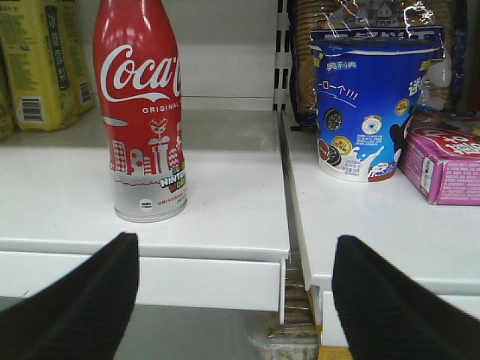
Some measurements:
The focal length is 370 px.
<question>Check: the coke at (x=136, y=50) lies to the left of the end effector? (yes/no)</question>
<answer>yes</answer>
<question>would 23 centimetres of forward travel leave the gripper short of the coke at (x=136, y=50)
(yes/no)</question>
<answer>no</answer>
